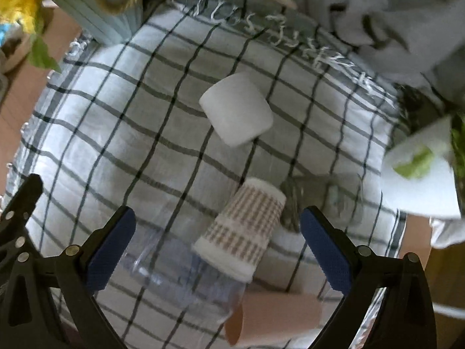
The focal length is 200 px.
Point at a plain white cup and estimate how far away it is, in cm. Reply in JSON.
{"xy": [236, 107], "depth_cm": 19.7}
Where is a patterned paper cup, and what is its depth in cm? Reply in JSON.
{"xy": [240, 229], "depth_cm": 17.2}
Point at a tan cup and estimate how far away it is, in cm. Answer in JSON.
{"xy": [273, 318], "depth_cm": 14.9}
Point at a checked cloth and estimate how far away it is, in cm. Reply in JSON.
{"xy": [148, 121], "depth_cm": 25.1}
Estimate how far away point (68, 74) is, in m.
0.260
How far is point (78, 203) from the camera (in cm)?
22.1
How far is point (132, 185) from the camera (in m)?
0.232
